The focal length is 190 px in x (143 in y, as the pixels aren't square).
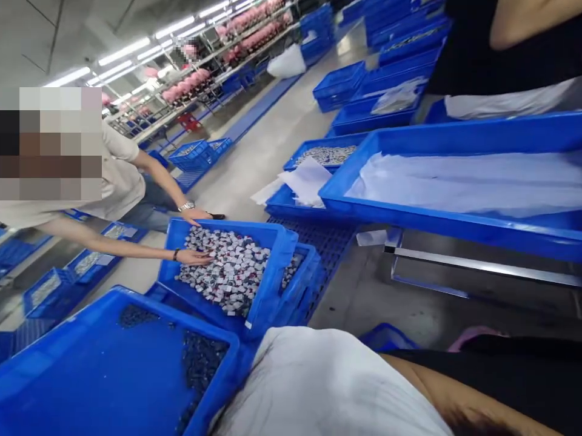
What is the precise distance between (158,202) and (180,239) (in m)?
0.365

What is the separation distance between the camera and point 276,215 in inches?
53.26

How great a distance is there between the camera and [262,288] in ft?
1.682

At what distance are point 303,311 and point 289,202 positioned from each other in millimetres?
798

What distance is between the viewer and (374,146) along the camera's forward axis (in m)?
0.765

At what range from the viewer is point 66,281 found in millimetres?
1744

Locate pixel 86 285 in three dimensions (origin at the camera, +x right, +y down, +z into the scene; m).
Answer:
(-2.374, 1.057, 1.828)

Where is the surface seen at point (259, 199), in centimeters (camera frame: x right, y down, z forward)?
(-29.3, -22.5, 174.1)

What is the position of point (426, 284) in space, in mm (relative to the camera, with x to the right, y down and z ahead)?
(544, 367, 897)

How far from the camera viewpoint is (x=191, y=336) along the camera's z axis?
1.700ft

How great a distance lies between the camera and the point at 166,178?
675mm

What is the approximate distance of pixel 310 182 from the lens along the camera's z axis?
1259 mm

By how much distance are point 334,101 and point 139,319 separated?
2959 mm

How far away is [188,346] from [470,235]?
83.0 cm

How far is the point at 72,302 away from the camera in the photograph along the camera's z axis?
1732mm

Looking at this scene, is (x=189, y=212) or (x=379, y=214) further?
(x=189, y=212)

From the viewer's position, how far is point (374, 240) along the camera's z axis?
121.7cm

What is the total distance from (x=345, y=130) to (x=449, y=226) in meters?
1.714

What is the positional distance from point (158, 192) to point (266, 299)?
0.973 metres
